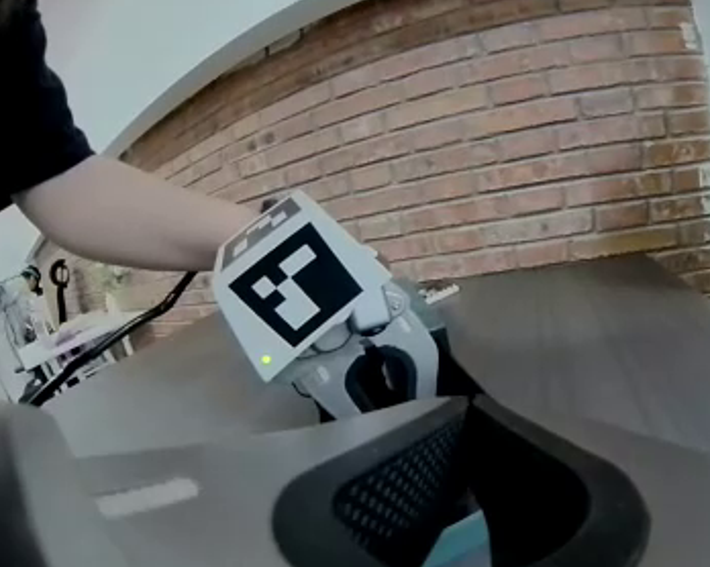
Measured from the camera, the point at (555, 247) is 52.3 centimetres away.
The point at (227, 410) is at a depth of 43.4 centimetres.
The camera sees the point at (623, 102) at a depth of 36.3 centimetres.
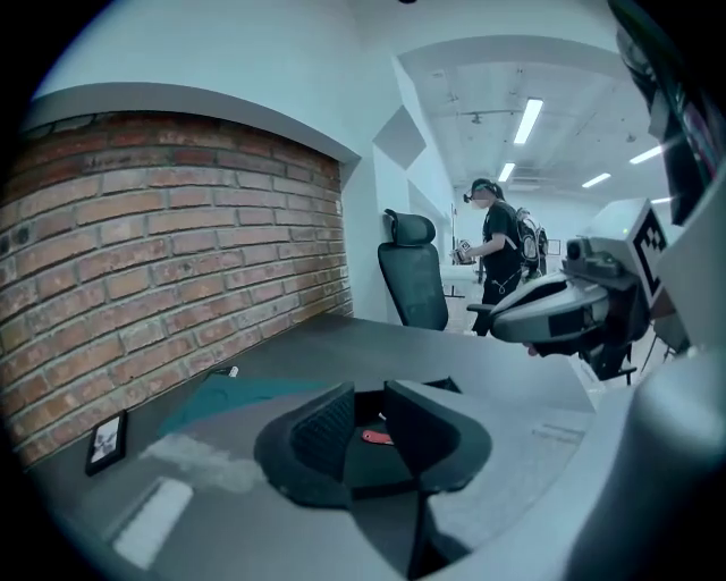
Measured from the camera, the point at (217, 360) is 35.2 centimetres away.
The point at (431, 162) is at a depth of 170.9 centimetres.
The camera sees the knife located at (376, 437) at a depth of 19.5 centimetres.
